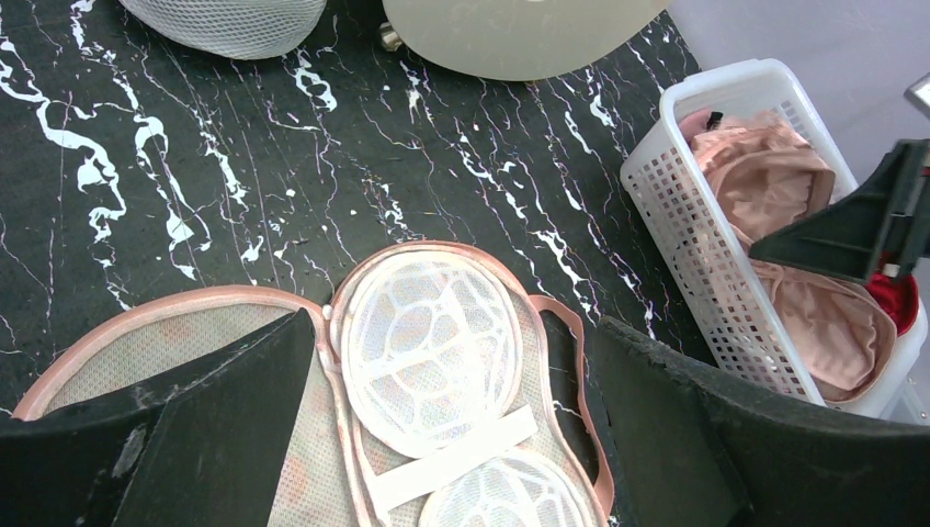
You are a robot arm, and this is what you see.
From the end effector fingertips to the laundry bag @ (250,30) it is 0.294 metres.
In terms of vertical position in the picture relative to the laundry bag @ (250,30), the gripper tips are further down.
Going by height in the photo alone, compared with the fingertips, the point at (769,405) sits lower.
